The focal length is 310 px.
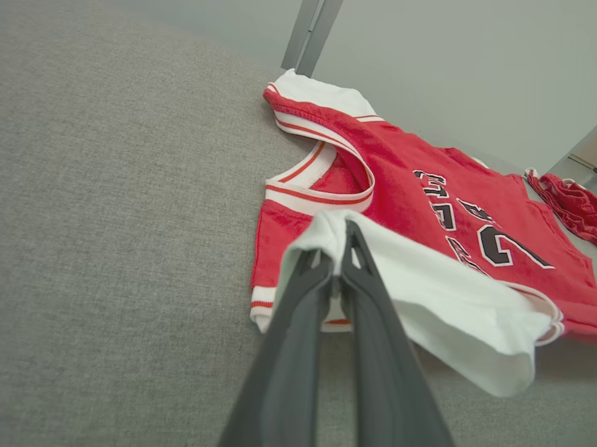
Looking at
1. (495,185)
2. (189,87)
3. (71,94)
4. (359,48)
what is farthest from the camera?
(359,48)

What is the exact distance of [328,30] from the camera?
671mm

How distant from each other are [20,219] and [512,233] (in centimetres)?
41.6

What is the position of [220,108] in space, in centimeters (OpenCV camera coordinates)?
(-6.8, -10.2, 27.1)

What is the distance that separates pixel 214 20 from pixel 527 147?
1033 mm

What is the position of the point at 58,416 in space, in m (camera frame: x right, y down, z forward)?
(-0.093, 0.075, 0.122)

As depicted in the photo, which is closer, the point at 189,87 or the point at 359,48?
the point at 189,87

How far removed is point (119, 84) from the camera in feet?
0.798

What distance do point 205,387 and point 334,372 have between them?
0.219ft

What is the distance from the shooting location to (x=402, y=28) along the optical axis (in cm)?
67.0

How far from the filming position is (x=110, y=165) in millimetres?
190

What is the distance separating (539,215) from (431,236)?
0.934ft

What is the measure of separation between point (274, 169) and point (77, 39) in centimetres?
21.5

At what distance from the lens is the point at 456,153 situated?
1.300ft

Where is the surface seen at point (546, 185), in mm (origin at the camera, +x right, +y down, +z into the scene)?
(440, -66, 484)

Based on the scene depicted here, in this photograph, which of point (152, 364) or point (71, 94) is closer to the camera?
point (152, 364)

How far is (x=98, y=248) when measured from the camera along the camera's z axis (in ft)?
0.524

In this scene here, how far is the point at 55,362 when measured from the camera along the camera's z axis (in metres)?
0.130

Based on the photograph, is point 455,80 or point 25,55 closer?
point 25,55

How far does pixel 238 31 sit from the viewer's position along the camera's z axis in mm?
667

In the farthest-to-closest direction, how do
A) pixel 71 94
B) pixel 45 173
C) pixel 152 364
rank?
pixel 71 94, pixel 45 173, pixel 152 364

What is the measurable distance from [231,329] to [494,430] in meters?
0.182

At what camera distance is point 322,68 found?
2.411 feet
